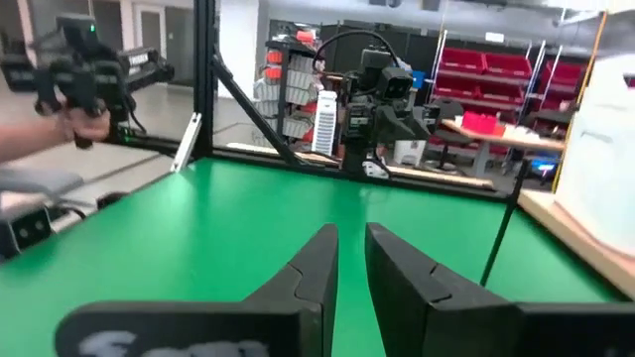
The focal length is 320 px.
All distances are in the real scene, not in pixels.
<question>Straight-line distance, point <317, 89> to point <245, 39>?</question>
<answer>7.7 feet</answer>
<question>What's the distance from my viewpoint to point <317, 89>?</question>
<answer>9.2 feet</answer>
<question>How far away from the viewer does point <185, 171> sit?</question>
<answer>2.2 feet</answer>
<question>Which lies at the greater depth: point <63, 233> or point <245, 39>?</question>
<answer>Point <245, 39></answer>
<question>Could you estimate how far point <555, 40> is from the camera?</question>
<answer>13.3 feet</answer>
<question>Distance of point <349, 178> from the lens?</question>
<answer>2.4 feet</answer>
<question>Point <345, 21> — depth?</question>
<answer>14.9 feet</answer>
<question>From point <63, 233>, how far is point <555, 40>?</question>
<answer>17.3 feet</answer>
